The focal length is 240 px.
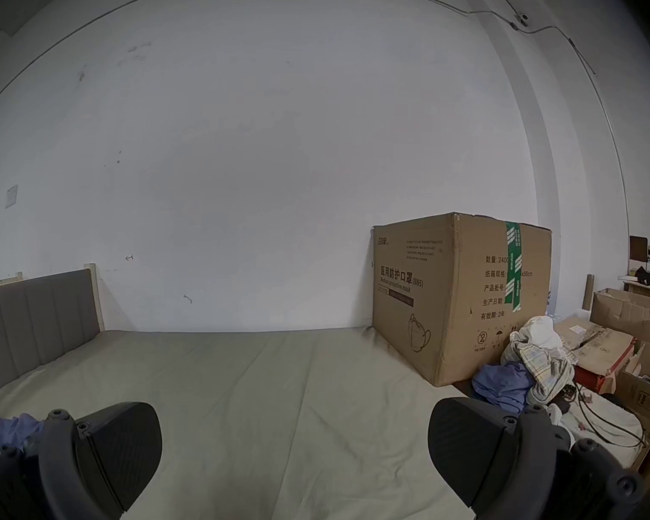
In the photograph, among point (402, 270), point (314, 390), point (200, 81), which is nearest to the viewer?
point (314, 390)

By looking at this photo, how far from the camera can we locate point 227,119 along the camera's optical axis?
1042 millimetres

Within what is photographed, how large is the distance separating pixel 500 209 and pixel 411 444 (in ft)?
4.980

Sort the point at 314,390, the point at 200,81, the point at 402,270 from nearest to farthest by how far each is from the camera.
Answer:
the point at 314,390 → the point at 402,270 → the point at 200,81

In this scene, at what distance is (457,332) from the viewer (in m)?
0.610

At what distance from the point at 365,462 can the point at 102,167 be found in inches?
67.64

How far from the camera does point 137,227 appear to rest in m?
0.990

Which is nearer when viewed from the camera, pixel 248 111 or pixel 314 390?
pixel 314 390

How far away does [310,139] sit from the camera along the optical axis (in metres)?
1.118

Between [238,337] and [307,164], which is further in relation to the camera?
[307,164]

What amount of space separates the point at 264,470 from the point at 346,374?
0.428 m

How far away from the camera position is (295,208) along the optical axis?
1.127 meters

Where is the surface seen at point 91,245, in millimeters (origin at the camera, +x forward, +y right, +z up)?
(931, -1293, 121)

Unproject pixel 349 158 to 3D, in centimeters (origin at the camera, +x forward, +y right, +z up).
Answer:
(115.3, 12.9, 50.3)

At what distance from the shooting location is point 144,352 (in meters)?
0.757

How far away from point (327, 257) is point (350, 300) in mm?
241

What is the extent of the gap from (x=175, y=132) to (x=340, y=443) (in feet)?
4.758

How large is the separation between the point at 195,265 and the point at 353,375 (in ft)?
2.848

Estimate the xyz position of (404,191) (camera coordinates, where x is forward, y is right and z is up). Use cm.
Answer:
(120.8, 41.5, 35.6)

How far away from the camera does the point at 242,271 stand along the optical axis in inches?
43.31

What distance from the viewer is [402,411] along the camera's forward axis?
0.508 m

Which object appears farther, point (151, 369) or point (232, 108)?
point (232, 108)

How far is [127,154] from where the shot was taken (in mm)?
951
